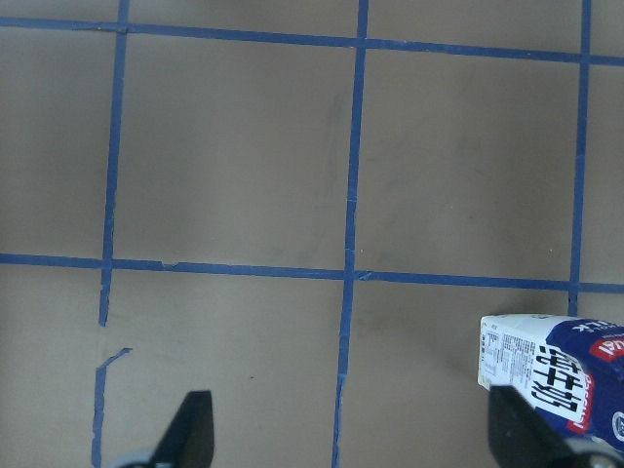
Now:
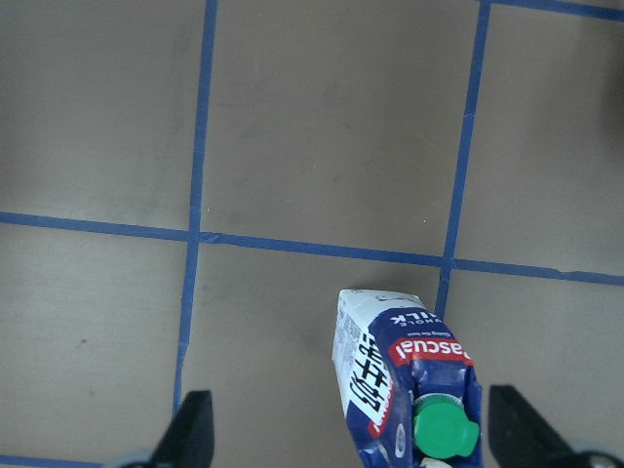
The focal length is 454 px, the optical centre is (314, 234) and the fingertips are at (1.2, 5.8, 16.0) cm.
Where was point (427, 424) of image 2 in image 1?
out of view
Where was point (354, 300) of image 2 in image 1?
[508, 322]
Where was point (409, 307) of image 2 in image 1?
[581, 319]
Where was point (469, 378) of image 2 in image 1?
out of view
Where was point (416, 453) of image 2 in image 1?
out of view
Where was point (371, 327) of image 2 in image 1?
[550, 338]
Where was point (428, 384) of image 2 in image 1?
out of view
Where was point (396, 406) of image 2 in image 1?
[600, 401]
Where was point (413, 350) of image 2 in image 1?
[616, 348]
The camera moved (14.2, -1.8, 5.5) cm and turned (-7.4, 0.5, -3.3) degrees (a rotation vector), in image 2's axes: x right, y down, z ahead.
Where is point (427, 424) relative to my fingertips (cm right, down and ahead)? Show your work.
In image 1: out of view, so can't triangulate
Depth by eye ≈ 24.3 cm
Right of the camera = (x - centre x) × depth / focal length = (427 - 314) × 24.3 / 454 = 6.0 cm
Down from the camera = (y - centre y) × depth / focal length = (424 - 234) × 24.3 / 454 = 10.2 cm
From the fingertips = (right, down, depth) - fingertips = (6.0, 10.2, 24.3) - (1.2, 5.8, 16.0) = (4.8, 4.4, 8.3) cm
Between the fingers? no
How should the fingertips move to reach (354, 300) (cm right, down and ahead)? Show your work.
In image 1: (508, 322)
Lens distortion: small
Without the rotation = (508, 322) rotated by (7.4, -0.5, 3.3) degrees = (496, 273)
Disparity in x = 496 - 354 = 142 px
Pixels from centre = 496 - 314 = 182 px
Depth = (focal length × move right - pixels from centre × move ahead) / disparity = (454 × 14.2 - 182 × 5.5) / 142 = (6446.8 - 1001) / 142 = 5445.8 / 142 = 38.4 cm
Right of the camera = (x - centre x) × depth / focal length = (354 - 314) × 38.4 / 454 = 3.4 cm
Down from the camera = (y - centre y) × depth / focal length = (300 - 234) × 38.4 / 454 = 5.6 cm
From the fingertips = (right, down, depth) - fingertips = (3.4, 5.6, 38.4) - (1.2, 5.8, 16.0) = (2.2, -0.2, 22.4) cm
Between the fingers? no
